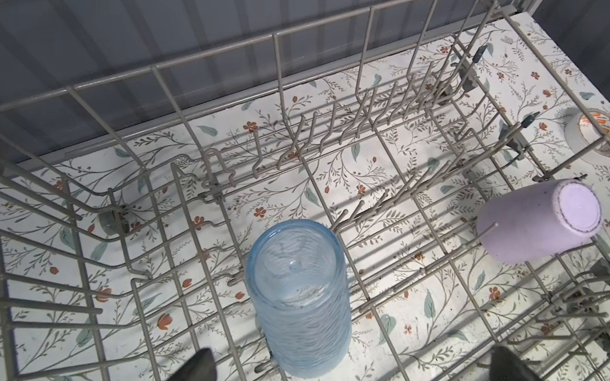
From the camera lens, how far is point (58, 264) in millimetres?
384

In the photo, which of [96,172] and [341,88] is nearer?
[96,172]

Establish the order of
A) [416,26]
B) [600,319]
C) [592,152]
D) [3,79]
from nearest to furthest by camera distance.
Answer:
[600,319], [3,79], [592,152], [416,26]

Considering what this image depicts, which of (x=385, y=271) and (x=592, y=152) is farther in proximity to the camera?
(x=592, y=152)

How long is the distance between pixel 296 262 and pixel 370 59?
1.345ft

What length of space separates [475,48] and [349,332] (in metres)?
0.52

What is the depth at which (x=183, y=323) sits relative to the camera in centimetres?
35.4

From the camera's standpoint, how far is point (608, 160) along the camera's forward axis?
0.42 metres

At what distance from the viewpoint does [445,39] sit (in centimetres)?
52.5

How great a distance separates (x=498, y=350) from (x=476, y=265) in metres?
0.33

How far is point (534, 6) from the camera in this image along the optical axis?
576 mm

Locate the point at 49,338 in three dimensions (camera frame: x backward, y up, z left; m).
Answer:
(-0.354, -0.144, 0.259)

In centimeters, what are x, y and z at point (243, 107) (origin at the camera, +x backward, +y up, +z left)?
(-46.6, 11.5, 8.7)

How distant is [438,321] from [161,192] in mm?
382

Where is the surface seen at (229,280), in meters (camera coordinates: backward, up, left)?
(-0.367, -0.099, 0.084)

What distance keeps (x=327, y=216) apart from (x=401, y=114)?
20.2 cm

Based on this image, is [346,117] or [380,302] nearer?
[380,302]

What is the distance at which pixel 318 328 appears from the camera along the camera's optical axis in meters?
0.20

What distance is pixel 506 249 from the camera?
0.30m

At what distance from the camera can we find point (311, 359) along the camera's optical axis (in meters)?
0.24

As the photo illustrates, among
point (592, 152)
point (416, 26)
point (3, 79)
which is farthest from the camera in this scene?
point (416, 26)

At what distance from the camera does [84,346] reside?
0.35 m

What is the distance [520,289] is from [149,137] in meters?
0.54
